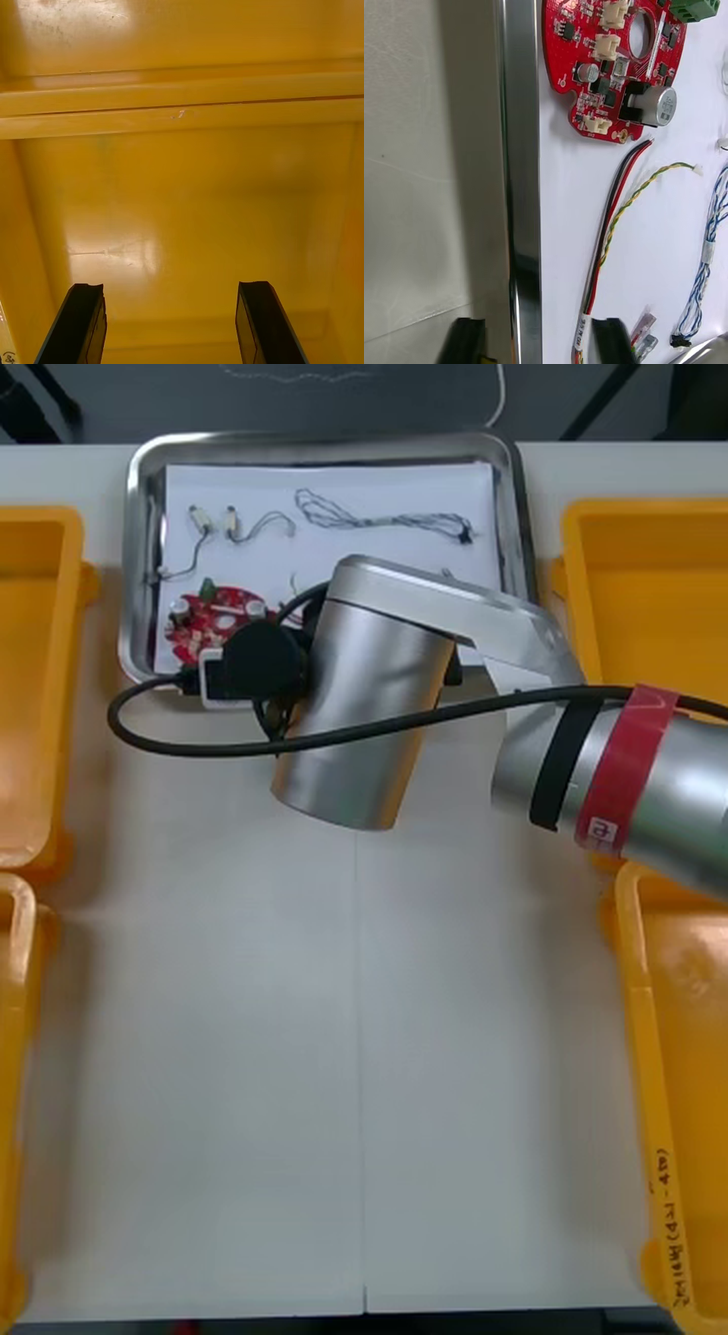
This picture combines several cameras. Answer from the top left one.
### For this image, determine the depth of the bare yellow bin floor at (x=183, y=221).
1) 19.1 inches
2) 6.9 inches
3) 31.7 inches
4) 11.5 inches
4

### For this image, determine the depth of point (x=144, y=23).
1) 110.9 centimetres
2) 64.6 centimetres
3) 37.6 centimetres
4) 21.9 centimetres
4

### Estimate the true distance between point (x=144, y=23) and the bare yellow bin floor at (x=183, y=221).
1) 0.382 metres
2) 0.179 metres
2

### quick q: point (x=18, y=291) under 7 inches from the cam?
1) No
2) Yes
1

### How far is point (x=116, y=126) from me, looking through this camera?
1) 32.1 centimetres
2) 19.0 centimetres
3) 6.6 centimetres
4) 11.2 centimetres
2

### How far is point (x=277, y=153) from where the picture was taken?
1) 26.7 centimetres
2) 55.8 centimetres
1

